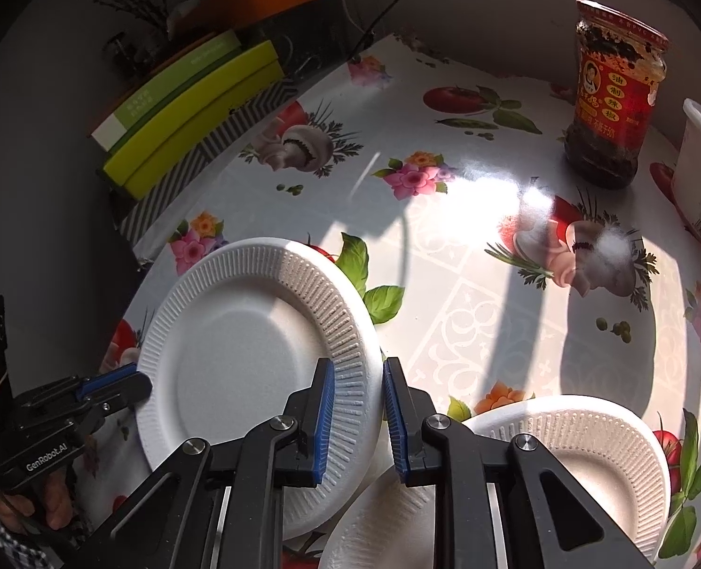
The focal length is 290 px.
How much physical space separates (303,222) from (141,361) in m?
0.159

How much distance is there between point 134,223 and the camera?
0.926 feet

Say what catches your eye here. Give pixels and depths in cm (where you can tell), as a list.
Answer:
- white ribbed foam plate [243,348]: 15.9 cm
- red-labelled chili sauce jar [613,90]

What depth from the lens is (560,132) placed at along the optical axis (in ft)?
0.596

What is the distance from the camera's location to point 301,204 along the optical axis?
213 mm

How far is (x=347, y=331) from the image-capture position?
130 millimetres

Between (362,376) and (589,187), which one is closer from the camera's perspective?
(362,376)

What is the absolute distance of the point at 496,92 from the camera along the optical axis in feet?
0.768

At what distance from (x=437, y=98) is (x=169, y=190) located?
33.4cm

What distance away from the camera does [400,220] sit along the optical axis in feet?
0.580

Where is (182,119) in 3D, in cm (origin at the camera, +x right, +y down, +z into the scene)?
(-20.6, -20.4, 26.8)

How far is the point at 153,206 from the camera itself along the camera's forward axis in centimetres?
29.4

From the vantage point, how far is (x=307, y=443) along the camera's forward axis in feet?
0.234

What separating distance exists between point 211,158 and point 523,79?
0.417m

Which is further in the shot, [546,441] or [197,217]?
[197,217]

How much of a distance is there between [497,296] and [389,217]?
8.4cm

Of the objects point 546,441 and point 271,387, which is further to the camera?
point 271,387

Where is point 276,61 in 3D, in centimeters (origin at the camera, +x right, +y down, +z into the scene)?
(-10.8, -32.2, 31.5)
